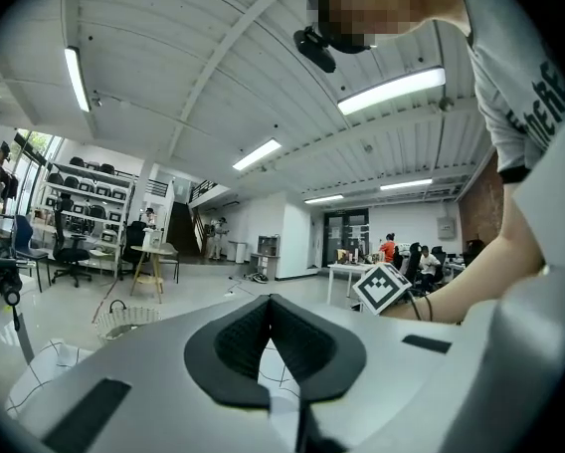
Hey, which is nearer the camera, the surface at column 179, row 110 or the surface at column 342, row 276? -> The surface at column 179, row 110.
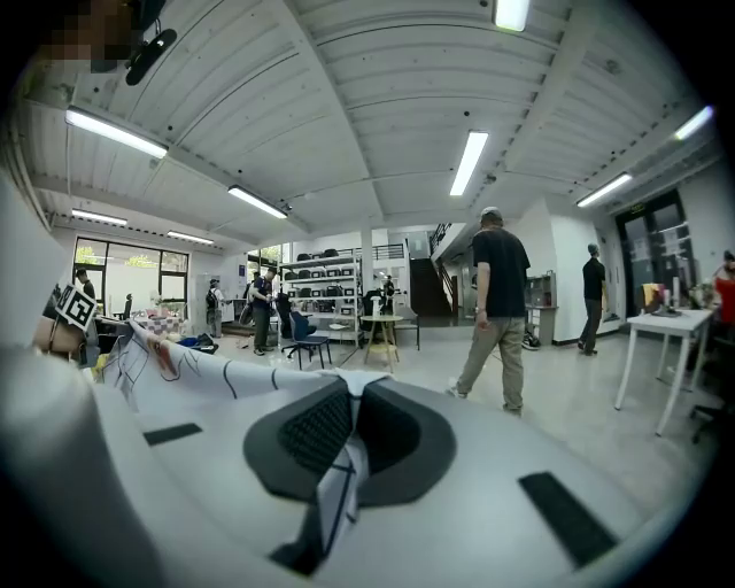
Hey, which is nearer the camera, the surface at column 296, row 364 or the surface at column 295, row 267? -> The surface at column 296, row 364.
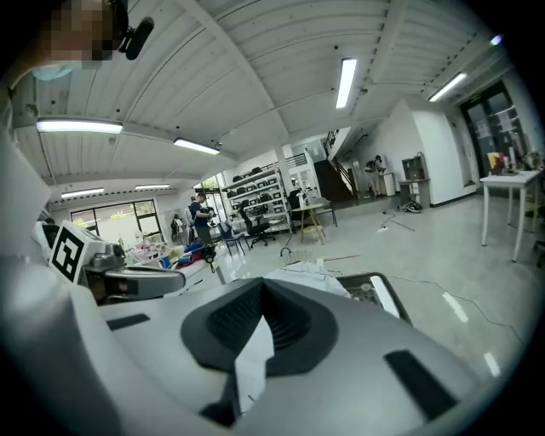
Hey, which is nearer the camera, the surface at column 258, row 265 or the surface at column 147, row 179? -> The surface at column 258, row 265.
